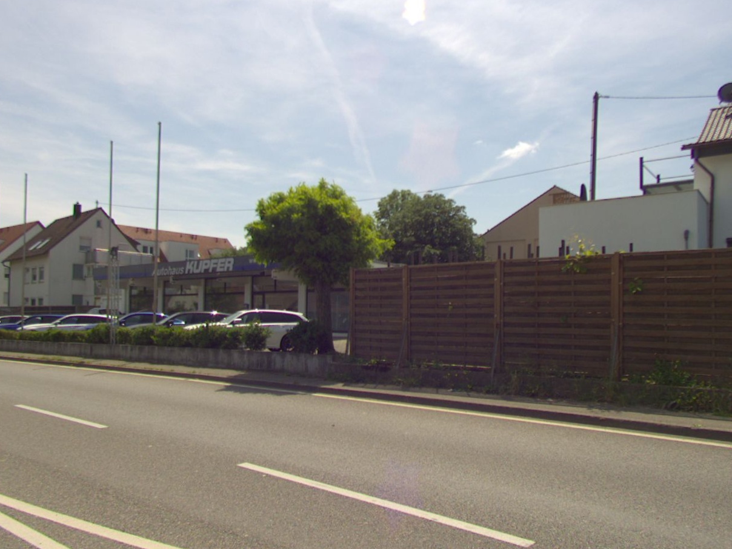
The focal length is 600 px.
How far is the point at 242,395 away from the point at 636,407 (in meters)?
6.34

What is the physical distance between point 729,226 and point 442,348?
14.8 meters

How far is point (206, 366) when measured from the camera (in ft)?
50.2

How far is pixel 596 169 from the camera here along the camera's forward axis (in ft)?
90.5

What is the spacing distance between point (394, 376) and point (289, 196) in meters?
5.03

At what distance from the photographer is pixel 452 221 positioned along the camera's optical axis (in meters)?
52.4

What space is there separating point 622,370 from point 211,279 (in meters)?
25.3

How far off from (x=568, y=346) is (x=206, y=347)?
31.3ft

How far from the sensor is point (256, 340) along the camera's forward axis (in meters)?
14.5

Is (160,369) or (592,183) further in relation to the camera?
(592,183)

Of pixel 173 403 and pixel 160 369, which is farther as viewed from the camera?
pixel 160 369

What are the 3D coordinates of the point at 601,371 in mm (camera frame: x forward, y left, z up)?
(9062, -3490, -1409)

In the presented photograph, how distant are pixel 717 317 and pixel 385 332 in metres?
5.49

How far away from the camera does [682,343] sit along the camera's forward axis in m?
8.47

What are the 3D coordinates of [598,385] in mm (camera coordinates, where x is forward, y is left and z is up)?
(8767, -3346, -1555)

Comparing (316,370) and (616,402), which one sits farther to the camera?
(316,370)

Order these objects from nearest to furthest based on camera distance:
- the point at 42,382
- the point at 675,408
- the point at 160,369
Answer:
the point at 675,408 < the point at 42,382 < the point at 160,369

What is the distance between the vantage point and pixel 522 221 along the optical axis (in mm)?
58532

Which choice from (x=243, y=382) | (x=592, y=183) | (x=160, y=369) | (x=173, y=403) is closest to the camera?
(x=173, y=403)

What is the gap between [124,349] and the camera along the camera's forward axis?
1798 centimetres

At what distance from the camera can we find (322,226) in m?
13.8

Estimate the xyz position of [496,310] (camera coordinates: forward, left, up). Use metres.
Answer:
(10.12, -2.17, -0.59)

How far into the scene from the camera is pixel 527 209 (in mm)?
58352
